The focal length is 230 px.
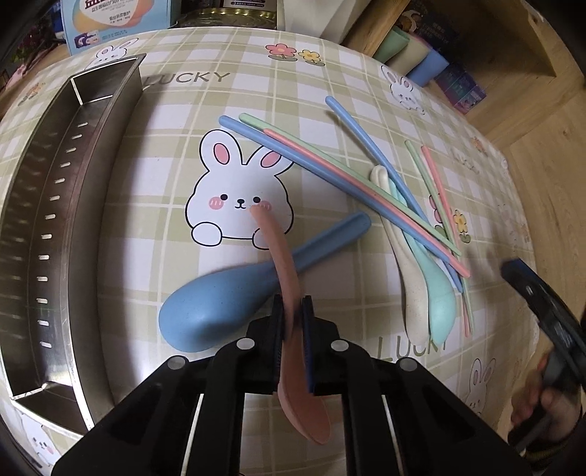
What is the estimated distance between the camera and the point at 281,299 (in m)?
0.12

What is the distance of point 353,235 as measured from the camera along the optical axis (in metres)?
0.14

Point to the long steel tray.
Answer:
[55,220]

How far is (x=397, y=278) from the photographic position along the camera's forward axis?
6.30 inches

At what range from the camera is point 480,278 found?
199mm

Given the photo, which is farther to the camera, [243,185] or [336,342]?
[243,185]

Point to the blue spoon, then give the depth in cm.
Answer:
(227,297), 10.8 cm

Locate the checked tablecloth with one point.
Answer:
(330, 73)

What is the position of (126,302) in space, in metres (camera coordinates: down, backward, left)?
(0.035, -0.104, 0.098)

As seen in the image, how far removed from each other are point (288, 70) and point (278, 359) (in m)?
0.27

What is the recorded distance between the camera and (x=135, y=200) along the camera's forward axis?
122 millimetres

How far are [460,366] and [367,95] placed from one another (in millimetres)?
333

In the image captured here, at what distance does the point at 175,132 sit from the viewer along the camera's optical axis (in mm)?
143

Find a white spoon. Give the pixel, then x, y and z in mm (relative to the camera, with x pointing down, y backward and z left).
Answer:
(403, 264), at (16, -156, -85)

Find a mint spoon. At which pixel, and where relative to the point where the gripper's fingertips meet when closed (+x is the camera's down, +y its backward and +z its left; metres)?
(436,289), offset (-0.001, -0.006, -0.105)

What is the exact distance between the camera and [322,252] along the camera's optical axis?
0.459ft

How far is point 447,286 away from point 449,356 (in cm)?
8.6

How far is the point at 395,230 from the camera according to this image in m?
0.17

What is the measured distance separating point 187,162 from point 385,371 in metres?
0.17

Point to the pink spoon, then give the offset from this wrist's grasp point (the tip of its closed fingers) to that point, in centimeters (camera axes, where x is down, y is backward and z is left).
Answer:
[289, 293], offset (-0.9, 1.5, 0.1)

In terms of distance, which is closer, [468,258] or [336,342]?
[336,342]

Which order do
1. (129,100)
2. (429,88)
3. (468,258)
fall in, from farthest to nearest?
(429,88)
(468,258)
(129,100)

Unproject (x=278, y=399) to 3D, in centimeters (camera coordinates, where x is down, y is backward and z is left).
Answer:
(9.5, -11.3, 0.8)
